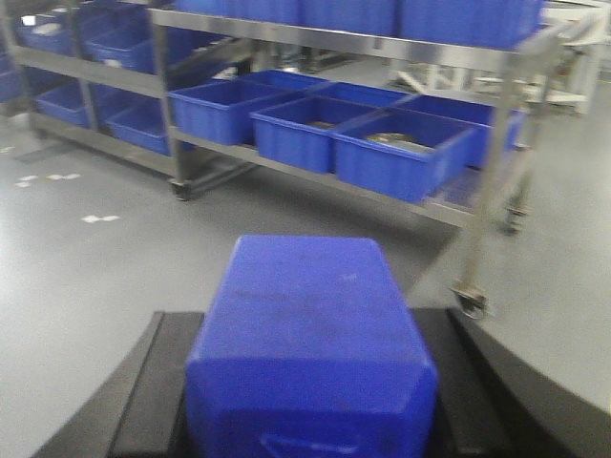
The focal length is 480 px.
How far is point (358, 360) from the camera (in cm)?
8.2
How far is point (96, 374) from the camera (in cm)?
138.1
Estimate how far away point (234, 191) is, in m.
2.465
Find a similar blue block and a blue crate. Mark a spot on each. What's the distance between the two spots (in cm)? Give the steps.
Similar blue block: at (310, 364), depth ≈ 8.1 cm
Blue crate: at (359, 16), depth ≈ 133.0 cm
Difference in the image plane ≈ 59.4 cm
Depth difference = 133.0 - 8.1 = 124.9 cm
Total distance = sqrt(difference in the image plane^2 + depth difference^2) = sqrt(59.4^2 + 124.9^2) = 138.3 cm
